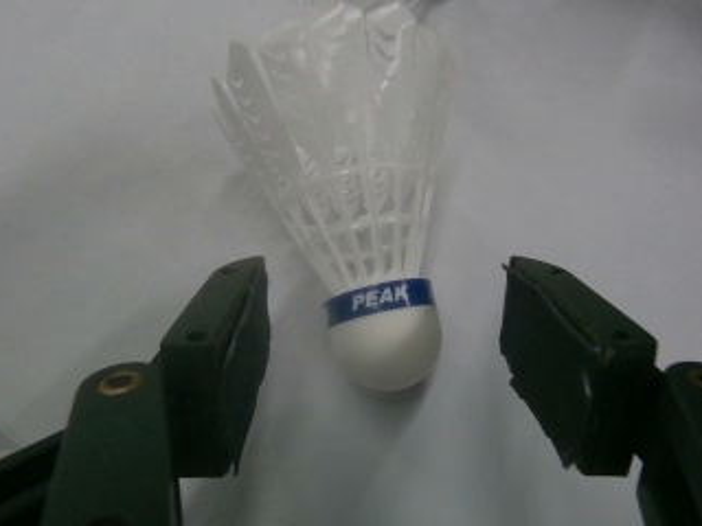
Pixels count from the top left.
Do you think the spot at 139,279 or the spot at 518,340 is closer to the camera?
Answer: The spot at 518,340.
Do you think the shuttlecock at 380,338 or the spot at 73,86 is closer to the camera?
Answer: The shuttlecock at 380,338.
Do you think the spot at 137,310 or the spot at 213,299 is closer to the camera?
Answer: The spot at 213,299.
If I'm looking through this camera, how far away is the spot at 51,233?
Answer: Roughly 12.2 centimeters.
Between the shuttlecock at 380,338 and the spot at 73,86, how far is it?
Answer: Roughly 12.8 centimeters.
